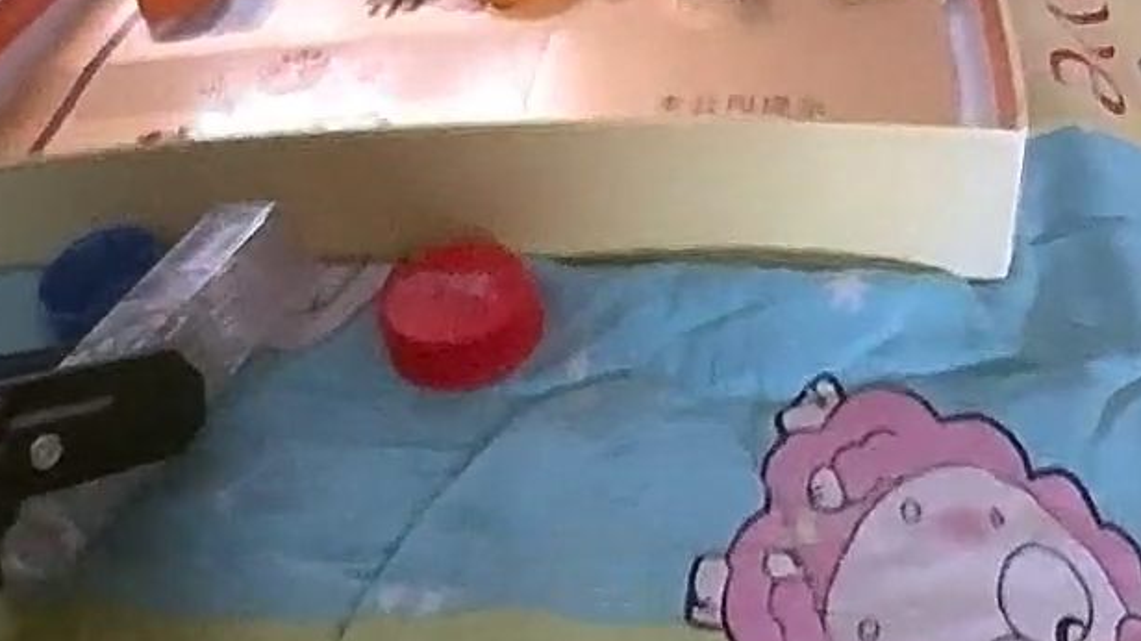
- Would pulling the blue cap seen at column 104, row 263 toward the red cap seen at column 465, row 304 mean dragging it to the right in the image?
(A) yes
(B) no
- A
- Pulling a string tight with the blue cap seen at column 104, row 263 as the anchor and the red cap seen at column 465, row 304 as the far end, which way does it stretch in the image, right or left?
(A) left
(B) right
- B
